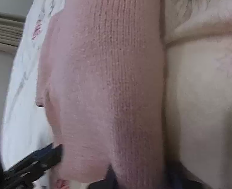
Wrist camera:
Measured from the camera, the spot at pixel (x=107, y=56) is 110 millimetres away.
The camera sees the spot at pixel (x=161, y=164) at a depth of 101 millimetres.
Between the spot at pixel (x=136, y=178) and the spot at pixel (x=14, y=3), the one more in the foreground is the spot at pixel (x=136, y=178).
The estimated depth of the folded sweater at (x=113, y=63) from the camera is 109 millimetres.
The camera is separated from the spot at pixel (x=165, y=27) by 120 millimetres.
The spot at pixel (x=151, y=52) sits 113 millimetres from the camera.
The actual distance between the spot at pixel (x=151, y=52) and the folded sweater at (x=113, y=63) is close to 25 millimetres.
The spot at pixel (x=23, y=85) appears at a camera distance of 539 millimetres.
